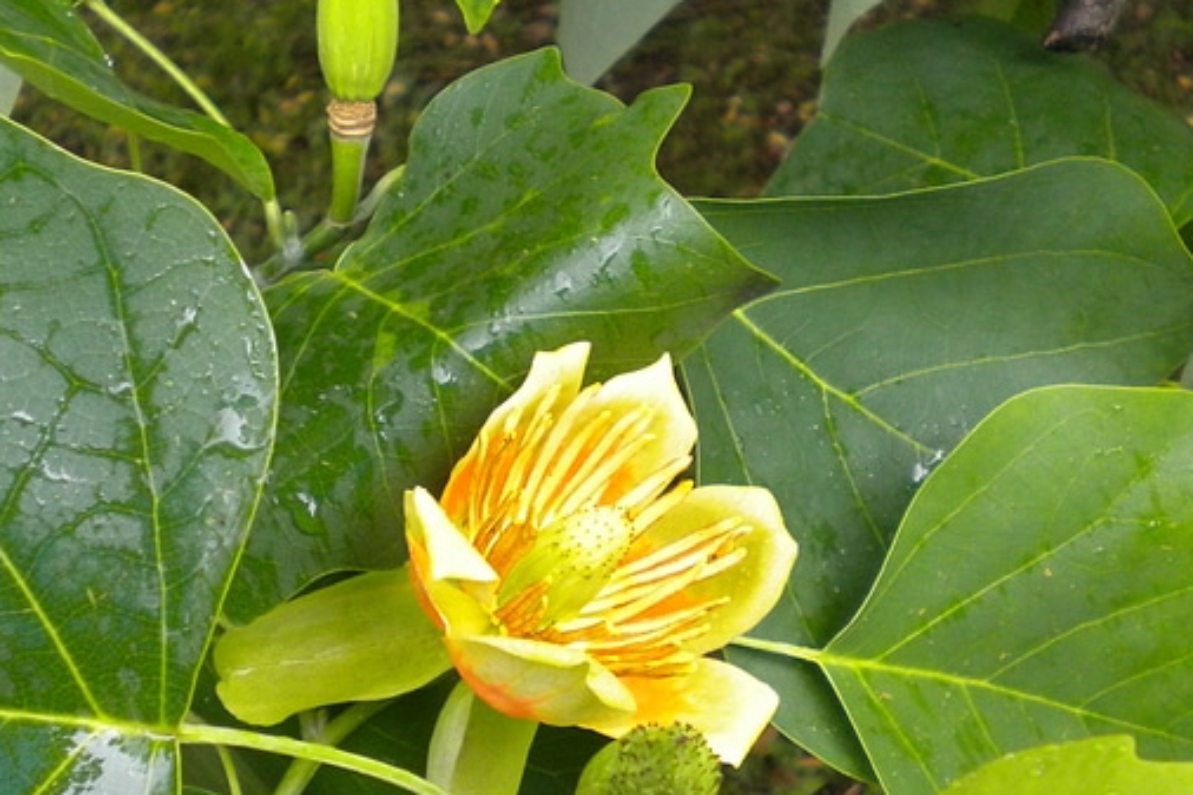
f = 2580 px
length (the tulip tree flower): 8.2 cm.
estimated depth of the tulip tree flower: 36.0 cm.
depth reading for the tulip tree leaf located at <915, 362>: 43.2 cm.
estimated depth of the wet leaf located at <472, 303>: 37.8 cm.
